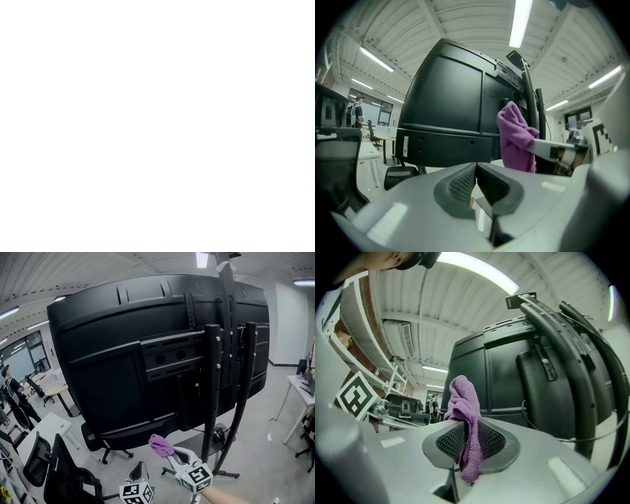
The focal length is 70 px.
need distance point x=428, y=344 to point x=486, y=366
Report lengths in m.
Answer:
2.445
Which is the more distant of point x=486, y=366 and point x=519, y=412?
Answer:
point x=486, y=366
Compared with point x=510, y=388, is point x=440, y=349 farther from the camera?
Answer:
yep
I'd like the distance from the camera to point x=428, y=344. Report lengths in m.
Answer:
2.015
